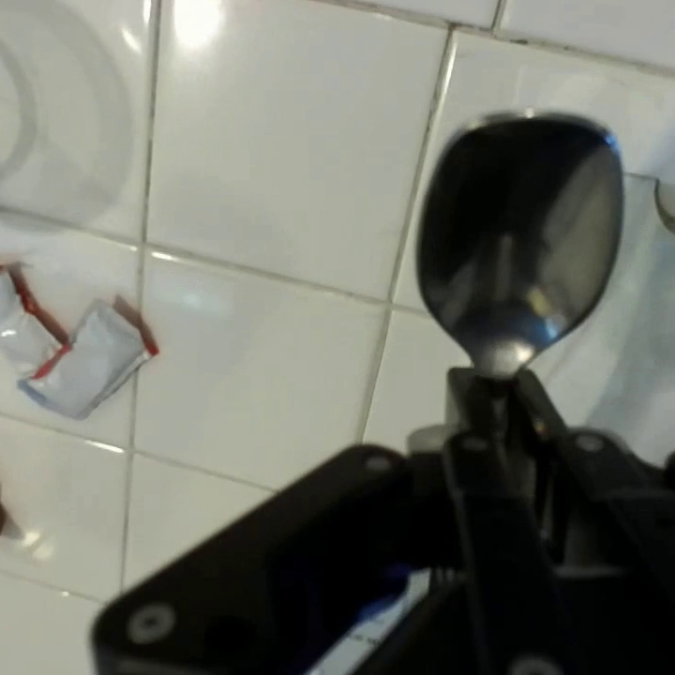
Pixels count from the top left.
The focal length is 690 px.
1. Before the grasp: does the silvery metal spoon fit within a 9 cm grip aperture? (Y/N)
Y
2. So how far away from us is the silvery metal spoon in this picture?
15.4 cm
